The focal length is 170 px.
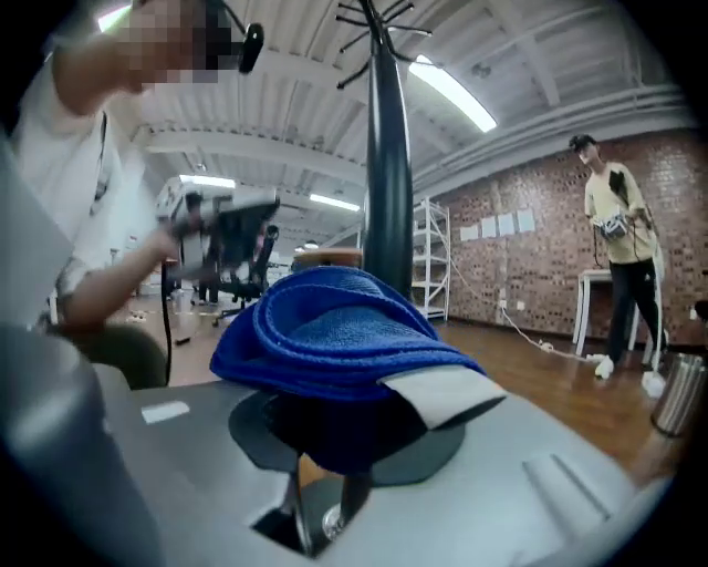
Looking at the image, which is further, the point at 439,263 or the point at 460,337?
the point at 439,263

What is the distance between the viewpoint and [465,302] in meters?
2.127

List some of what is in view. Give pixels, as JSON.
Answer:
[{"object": "blue cloth", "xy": [333, 333]}, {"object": "pole", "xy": [386, 167]}, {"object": "person", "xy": [614, 238]}]

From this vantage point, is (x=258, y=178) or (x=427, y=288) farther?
(x=258, y=178)

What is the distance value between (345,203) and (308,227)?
177.0 cm

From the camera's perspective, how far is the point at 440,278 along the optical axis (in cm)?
251.8

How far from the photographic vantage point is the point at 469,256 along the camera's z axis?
2.114m

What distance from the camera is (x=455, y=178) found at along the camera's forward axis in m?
2.272

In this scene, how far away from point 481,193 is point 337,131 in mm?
2315

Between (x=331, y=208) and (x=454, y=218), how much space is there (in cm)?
313.7

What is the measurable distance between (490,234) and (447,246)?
2.210 feet

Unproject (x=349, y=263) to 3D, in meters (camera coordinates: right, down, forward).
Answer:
(-0.012, -0.079, 0.876)

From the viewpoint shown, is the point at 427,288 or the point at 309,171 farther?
the point at 309,171

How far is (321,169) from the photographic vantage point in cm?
260.9

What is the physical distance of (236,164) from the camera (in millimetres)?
2661

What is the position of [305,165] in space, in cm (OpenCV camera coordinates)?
(-77.0, -190.9, 247.6)

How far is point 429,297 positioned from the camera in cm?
224.1

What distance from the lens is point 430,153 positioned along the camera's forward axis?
228.8 centimetres
